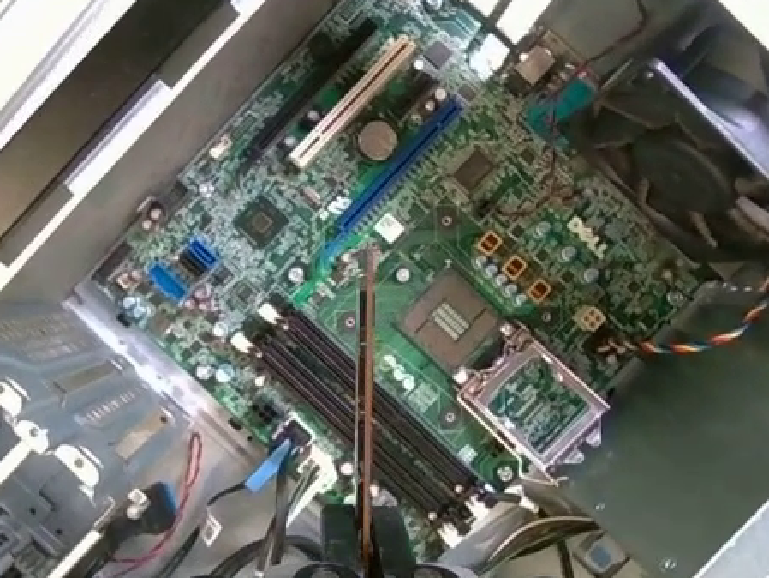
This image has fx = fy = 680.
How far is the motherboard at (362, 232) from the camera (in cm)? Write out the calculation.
Real span ≈ 24.8 cm
Edges: (238, 111), (579, 443)
Apparent span = √((579 - 238)² + (443 - 111)²) = 476 px
Distance = focal length · real span / apparent span = 680 · 24.8 / 476 = 35.4 cm
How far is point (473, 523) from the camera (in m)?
0.38
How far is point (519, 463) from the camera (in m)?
0.35
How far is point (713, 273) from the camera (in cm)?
35.2
